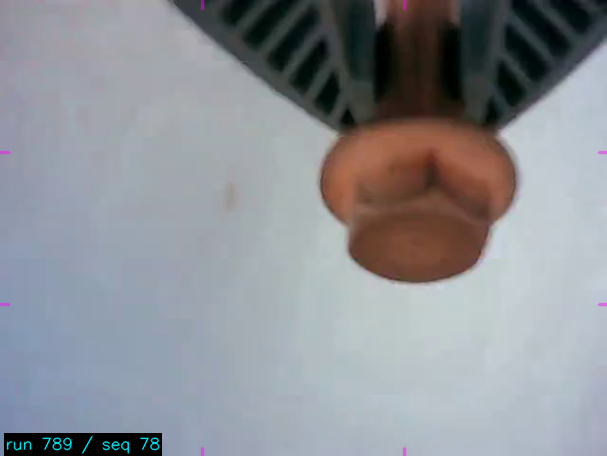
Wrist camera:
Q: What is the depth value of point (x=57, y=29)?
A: 23.9 centimetres, roughly.
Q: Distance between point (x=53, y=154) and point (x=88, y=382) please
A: Approximately 14.8 centimetres.
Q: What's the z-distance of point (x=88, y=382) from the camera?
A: I'd say 28.3 centimetres.
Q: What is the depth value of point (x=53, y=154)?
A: Close to 25.1 centimetres.
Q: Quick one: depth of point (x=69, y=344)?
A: Somewhere near 27.7 centimetres.
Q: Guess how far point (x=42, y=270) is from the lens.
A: Estimated at 26.6 centimetres.
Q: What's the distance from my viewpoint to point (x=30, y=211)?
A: The camera is 25.8 centimetres from point (x=30, y=211).
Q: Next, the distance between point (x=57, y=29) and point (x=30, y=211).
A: The distance is about 10.5 centimetres.
